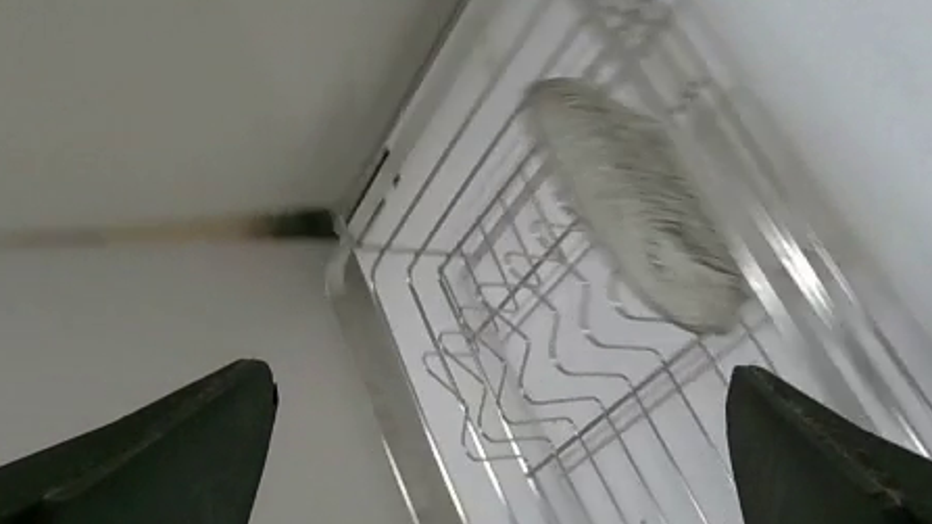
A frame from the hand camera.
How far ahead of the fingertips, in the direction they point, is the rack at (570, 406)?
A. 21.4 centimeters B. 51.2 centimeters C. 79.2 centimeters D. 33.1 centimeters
A. 21.4 centimeters
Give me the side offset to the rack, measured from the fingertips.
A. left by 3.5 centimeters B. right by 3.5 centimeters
B. right by 3.5 centimeters
